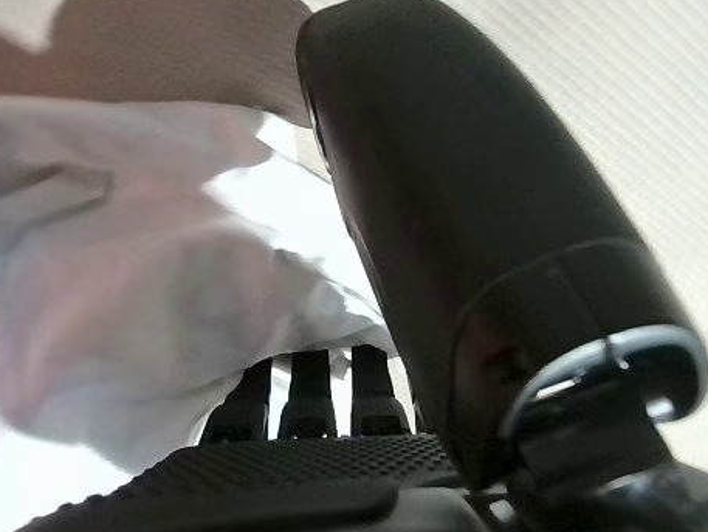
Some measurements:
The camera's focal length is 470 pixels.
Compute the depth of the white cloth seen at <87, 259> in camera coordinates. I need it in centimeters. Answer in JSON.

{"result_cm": 12.8}

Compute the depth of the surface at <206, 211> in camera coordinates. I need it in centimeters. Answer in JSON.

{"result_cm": 12.6}

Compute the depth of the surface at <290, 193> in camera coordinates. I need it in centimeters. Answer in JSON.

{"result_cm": 12.7}

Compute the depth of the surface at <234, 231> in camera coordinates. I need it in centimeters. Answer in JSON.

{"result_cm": 12.6}

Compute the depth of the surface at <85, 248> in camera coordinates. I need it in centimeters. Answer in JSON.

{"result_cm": 12.8}

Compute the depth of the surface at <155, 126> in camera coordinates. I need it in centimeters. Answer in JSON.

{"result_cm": 12.3}

